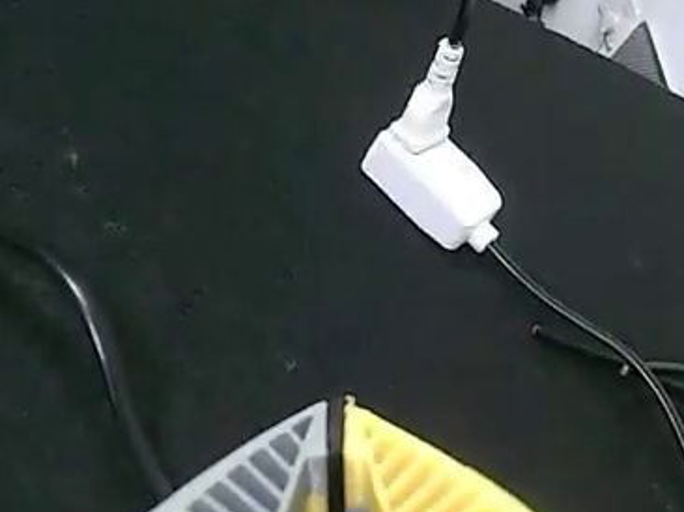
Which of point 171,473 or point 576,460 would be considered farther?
point 576,460

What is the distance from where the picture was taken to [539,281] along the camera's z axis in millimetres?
324

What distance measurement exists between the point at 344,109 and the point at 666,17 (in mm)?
1184

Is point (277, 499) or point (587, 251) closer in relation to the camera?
point (277, 499)

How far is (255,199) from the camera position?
29.2 centimetres

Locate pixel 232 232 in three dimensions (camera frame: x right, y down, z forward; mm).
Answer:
(-35, -7, 278)

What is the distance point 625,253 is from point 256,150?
6.43 inches

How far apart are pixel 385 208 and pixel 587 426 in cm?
10.7

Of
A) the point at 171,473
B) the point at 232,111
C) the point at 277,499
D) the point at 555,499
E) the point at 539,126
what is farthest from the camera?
the point at 539,126

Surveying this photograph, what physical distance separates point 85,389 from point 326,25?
0.206 metres

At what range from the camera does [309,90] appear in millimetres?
339

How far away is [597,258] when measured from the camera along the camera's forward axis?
1.141ft

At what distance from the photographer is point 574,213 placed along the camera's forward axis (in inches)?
14.16

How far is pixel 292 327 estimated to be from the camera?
26.5 cm

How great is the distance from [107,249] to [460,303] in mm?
121

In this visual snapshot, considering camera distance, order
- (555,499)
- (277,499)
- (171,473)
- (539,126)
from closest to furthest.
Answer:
(277,499), (171,473), (555,499), (539,126)

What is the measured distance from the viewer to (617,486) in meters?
0.277

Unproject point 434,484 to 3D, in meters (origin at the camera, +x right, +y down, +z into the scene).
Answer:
(0.011, 0.029, 0.104)

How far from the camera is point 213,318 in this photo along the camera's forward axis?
0.255 metres

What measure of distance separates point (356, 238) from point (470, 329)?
51 mm

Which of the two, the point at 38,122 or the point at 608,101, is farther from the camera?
the point at 608,101

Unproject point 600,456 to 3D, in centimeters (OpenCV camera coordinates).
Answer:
(8.8, 6.8, 28.2)

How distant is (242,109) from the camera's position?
0.316 meters
